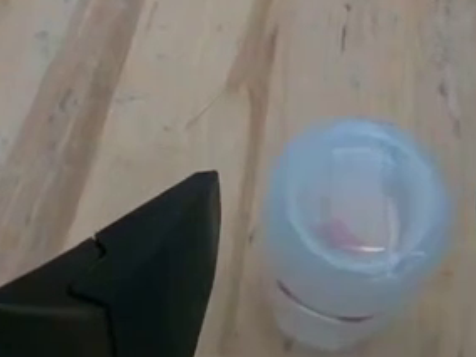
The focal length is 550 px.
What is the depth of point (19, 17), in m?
0.186
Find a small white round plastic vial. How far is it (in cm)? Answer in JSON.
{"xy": [357, 201], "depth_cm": 9.3}
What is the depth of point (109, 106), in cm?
16.9
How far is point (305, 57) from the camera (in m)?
0.182
